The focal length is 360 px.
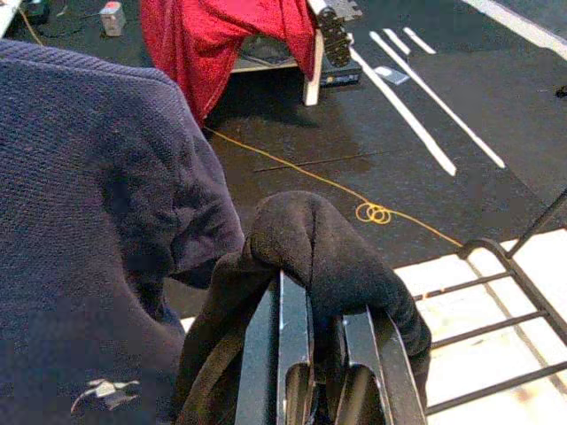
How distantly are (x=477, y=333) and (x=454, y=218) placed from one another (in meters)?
0.398

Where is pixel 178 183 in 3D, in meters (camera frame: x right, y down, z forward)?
(-0.050, -0.013, 0.168)

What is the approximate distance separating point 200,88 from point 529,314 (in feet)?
3.227

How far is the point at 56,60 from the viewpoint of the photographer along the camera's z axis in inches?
4.50

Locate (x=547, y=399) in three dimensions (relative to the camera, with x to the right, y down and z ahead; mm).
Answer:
(560, 404, 780)

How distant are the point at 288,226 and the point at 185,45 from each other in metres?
1.030

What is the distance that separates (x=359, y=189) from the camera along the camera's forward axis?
44.34 inches

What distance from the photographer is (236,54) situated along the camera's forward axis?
3.289ft

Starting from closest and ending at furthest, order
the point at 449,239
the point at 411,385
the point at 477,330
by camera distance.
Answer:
the point at 411,385 → the point at 477,330 → the point at 449,239

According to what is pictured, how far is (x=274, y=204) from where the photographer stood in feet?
0.333

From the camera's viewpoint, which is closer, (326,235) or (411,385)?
(411,385)

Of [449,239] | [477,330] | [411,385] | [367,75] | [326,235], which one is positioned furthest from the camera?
[367,75]

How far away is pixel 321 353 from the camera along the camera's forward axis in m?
0.080

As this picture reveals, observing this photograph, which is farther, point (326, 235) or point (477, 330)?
point (477, 330)

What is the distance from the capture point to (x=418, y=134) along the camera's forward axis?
1.316m

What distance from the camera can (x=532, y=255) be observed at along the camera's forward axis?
1009 millimetres

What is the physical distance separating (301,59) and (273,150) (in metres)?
0.304

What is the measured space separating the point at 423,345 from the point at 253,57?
123.8 centimetres

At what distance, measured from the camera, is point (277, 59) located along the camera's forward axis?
1.217 m

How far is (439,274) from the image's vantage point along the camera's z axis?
95.3 cm

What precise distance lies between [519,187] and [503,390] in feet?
2.354

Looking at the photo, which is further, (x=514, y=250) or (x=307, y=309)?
(x=514, y=250)

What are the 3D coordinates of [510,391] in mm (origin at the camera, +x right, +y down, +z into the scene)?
(486, 390, 783)
